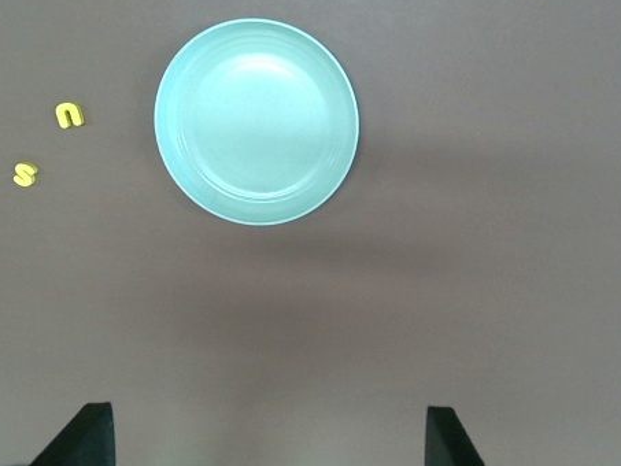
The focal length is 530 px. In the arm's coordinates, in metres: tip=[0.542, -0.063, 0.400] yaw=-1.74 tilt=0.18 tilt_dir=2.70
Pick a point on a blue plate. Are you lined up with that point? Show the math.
Blue plate: pixel (257, 114)
Where the gripper would land: (314, 174)
Gap right in the picture ≈ -0.057 m
Gap up in the picture ≈ 0.061 m
Picture right, in the arm's axes = (cos(yaw), sin(yaw)) = (cos(-1.74), sin(-1.74)) = (-0.168, -0.986)
Picture up, in the arm's axes = (-sin(yaw), cos(yaw)) = (0.986, -0.168)
Move = gap right × picture right + gap up × picture up = -0.057 × (-0.168, -0.986) + 0.061 × (0.986, -0.168) = (0.070, 0.046) m
Goal = tip + move = (0.542, -0.063) + (0.070, 0.046) = (0.612, -0.017) m
Length of the move = √(0.070² + 0.046²) = 0.084 m
Lined up (within 0.02 m)? 0.084 ≥ 0.02, so no
